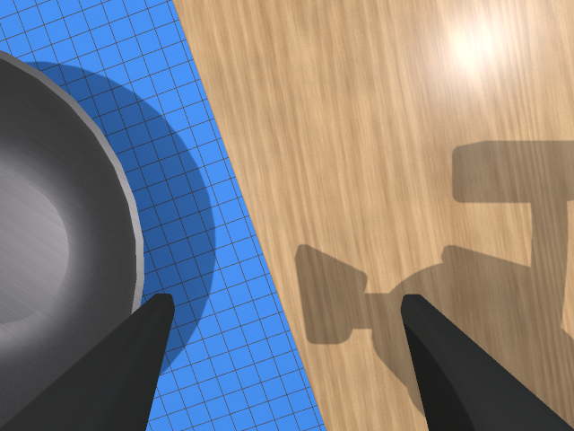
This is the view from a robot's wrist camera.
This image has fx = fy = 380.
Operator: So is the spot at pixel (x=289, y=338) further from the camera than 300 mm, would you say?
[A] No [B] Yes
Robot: A
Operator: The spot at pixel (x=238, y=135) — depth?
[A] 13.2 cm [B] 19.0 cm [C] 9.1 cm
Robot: B
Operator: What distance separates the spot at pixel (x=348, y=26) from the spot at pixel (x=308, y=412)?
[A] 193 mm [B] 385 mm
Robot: A
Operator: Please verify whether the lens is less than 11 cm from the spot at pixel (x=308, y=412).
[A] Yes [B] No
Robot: B
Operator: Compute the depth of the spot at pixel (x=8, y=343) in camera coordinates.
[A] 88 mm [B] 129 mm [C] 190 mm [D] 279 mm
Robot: C
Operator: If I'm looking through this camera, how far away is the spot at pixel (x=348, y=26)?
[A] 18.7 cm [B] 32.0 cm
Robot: A
